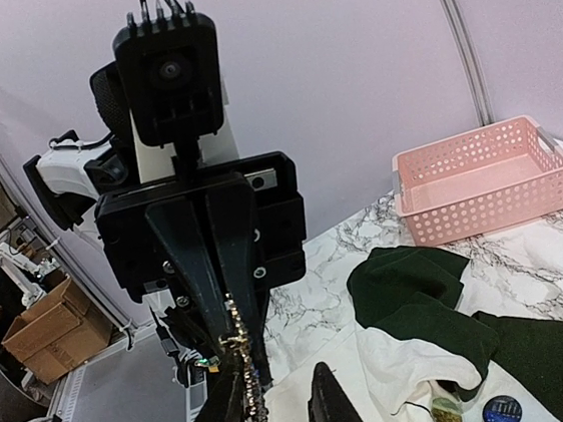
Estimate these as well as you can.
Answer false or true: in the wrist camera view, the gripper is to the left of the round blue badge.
True

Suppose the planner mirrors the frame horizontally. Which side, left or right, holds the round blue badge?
Left

